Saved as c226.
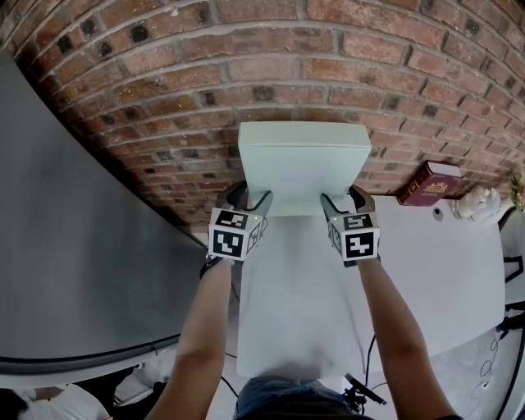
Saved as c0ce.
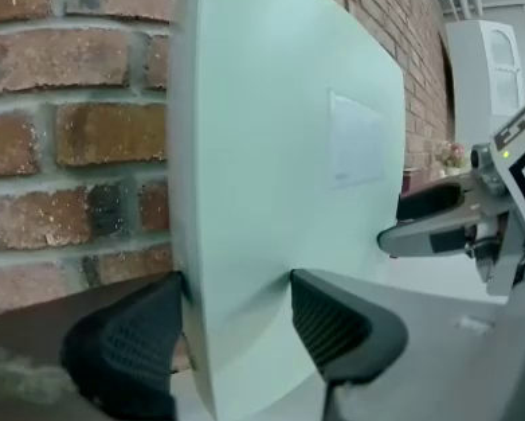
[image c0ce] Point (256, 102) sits 0.067 m from the camera.
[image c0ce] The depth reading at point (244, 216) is 0.079 m.
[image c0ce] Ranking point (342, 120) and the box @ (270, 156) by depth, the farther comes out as point (342, 120).
